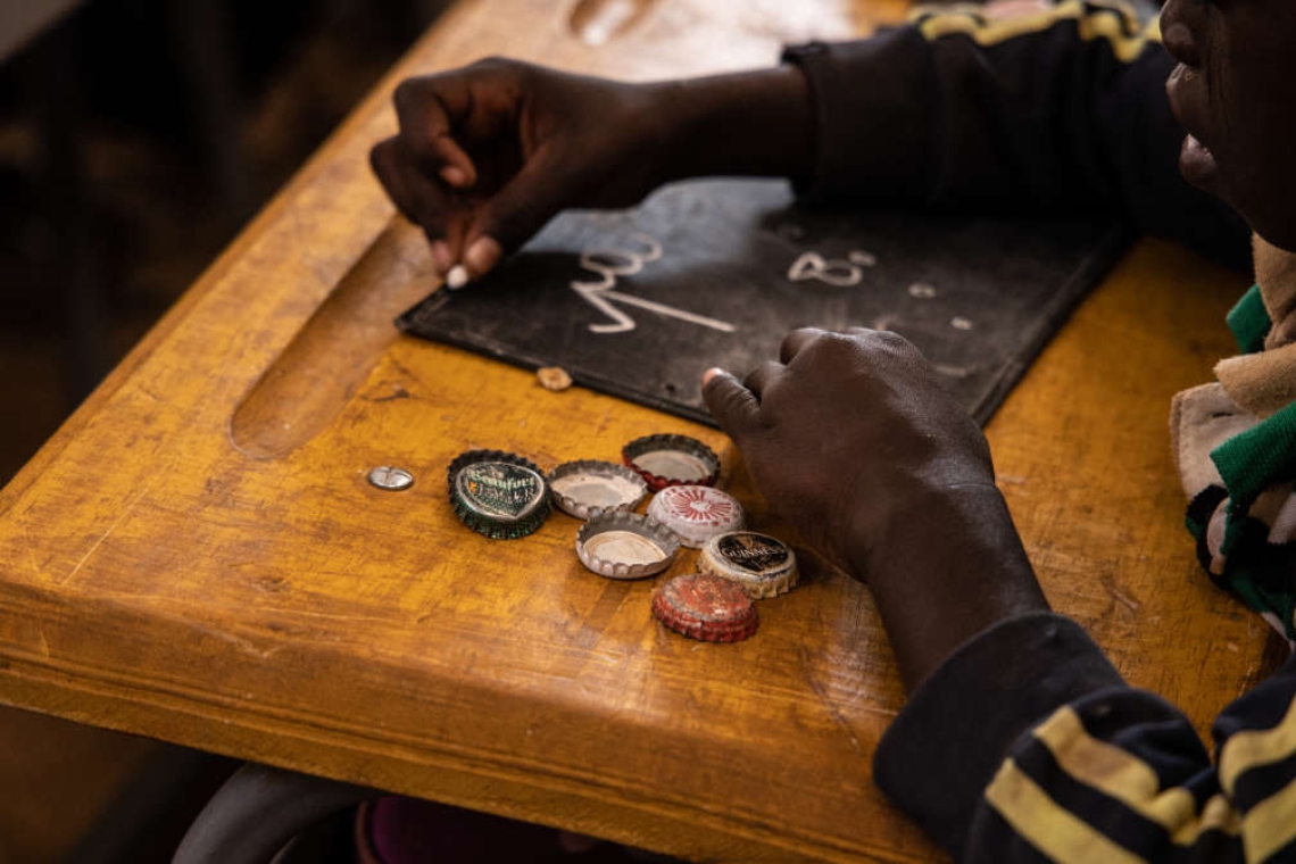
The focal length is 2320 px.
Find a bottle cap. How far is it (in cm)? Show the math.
Pixel: (705, 607)
Edge pixels: (651, 596), (759, 622)
Size in pixels = √((759 − 651)² + (622 − 596)²) = 111 px
Actual size ≈ 3.2 cm
Distance = focal length × actual size ÷ size in pixels = 2320 × 3.2 ÷ 111 = 66.9 cm
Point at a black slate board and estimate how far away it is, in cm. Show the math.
Pixel: (755, 295)
Edge pixels: (397, 321), (1107, 268)
Size in pixels = √((1107 − 397)² + (321 − 268)²) = 712 px
Actual size ≈ 26.2 cm
Distance = focal length × actual size ÷ size in pixels = 2320 × 26.2 ÷ 712 = 85.4 cm
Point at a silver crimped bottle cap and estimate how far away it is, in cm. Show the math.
Pixel: (625, 546)
Edge pixels: (575, 541), (678, 549)
Size in pixels = √((678 − 575)² + (549 − 541)²) = 103 px
Actual size ≈ 3.1 cm
Distance = focal length × actual size ÷ size in pixels = 2320 × 3.1 ÷ 103 = 69.8 cm
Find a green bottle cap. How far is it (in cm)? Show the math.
Pixel: (498, 493)
Edge pixels: (450, 470), (547, 517)
Size in pixels = √((547 − 450)² + (517 − 470)²) = 108 px
Actual size ≈ 3.3 cm
Distance = focal length × actual size ÷ size in pixels = 2320 × 3.3 ÷ 108 = 70.9 cm
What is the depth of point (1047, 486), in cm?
75.8
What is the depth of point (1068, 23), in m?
0.948
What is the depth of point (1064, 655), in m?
0.621
